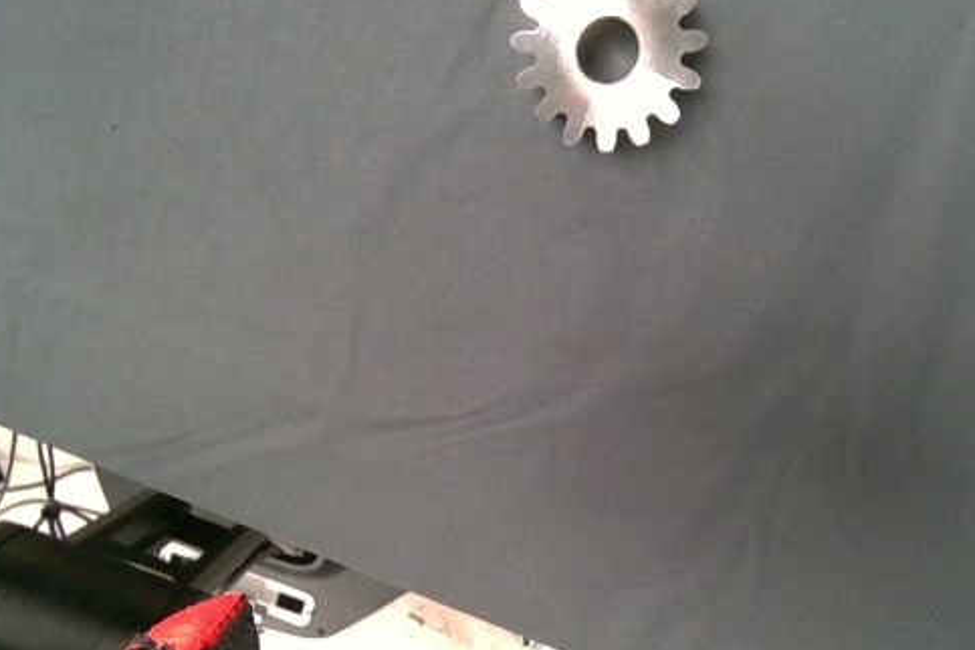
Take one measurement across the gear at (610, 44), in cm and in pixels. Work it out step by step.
Actual size ≈ 3.9 cm
Endpoints: (536, 60), (688, 28)
Apparent size = √((688 - 536)² + (60 - 28)²) = 155 px
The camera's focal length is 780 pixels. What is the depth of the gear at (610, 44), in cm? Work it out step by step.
Depth = focal length · actual size / apparent size = 780 · 3.9 / 155 = 19.6 cm
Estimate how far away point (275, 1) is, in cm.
22.3
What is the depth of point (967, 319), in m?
0.247
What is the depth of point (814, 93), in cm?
22.1
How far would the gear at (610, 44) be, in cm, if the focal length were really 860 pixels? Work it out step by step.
Depth = focal length · actual size / apparent size = 860 · 3.9 / 155 = 21.6 cm
